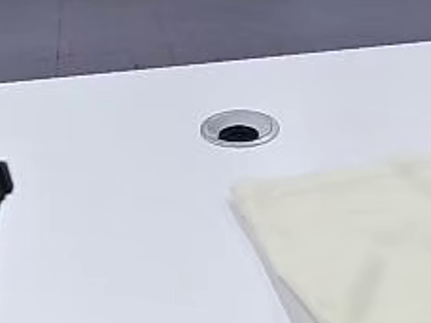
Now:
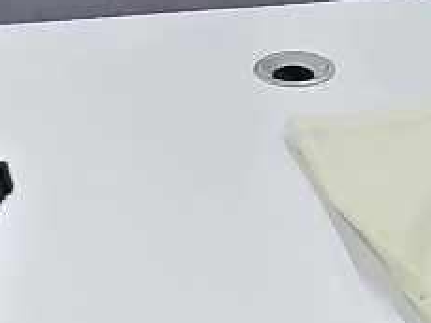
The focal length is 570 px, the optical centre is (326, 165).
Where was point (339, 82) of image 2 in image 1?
[282, 141]
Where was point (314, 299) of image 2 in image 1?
out of view
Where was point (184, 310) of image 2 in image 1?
out of view
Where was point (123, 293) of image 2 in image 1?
out of view
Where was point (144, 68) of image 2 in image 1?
[89, 134]
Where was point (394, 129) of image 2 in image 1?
[335, 190]
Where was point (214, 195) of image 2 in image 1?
[158, 267]
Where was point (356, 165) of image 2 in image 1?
[298, 229]
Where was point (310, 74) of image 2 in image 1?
[255, 134]
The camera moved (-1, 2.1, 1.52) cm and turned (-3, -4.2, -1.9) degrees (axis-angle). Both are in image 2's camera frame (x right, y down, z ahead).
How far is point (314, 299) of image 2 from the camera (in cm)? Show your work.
In image 1: out of view, so can't triangulate
Depth ≈ 24.9 cm
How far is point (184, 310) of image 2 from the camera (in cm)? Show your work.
In image 1: out of view, so can't triangulate
Depth ≈ 24.3 cm
